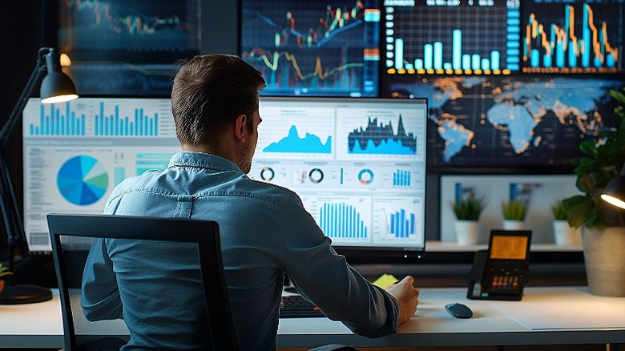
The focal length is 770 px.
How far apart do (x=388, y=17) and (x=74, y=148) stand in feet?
4.05

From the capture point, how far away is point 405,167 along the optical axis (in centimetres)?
234

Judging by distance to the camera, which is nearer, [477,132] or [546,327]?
[546,327]

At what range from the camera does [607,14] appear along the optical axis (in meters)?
2.91

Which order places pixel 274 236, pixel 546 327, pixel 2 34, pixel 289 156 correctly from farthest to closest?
1. pixel 2 34
2. pixel 289 156
3. pixel 546 327
4. pixel 274 236

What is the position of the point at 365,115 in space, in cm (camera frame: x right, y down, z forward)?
(16, -18, 233)

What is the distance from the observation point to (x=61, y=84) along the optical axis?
2236 mm

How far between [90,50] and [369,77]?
1.24 metres

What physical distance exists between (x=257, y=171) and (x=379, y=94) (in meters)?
0.73

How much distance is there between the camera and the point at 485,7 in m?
2.88

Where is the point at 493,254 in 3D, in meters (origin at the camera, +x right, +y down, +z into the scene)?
(0.57, 0.25, 2.40)

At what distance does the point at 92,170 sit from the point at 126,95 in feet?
0.84

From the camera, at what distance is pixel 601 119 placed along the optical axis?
2.92 metres

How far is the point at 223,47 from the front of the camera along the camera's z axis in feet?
9.26

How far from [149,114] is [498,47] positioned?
52.7 inches

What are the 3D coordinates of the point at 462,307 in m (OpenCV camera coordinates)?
(0.41, 0.36, 2.10)

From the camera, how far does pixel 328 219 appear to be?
2.34 m

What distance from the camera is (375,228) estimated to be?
234 centimetres

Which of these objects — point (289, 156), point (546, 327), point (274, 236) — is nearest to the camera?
point (274, 236)

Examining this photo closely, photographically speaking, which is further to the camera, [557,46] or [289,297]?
[557,46]

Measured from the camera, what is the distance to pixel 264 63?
2.87 m

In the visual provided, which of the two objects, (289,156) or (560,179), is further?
(560,179)

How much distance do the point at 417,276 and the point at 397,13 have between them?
98 centimetres
